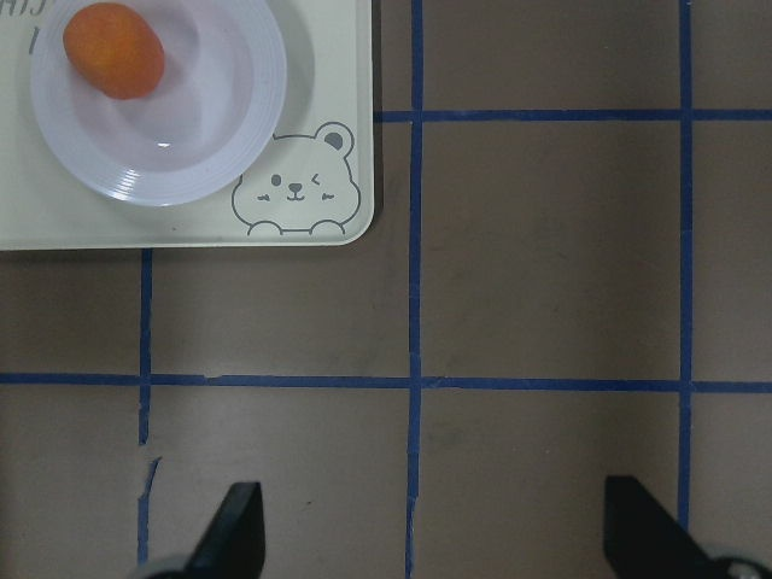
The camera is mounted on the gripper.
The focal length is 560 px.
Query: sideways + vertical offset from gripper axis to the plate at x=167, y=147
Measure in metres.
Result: left: 0.212 m, up: 0.146 m
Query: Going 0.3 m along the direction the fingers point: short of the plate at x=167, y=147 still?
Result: yes
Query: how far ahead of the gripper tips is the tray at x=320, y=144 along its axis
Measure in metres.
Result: about 0.361 m
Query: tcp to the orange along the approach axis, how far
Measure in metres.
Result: about 0.300 m
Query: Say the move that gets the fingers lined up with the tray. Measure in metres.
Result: left: 0.074 m, up: 0.149 m
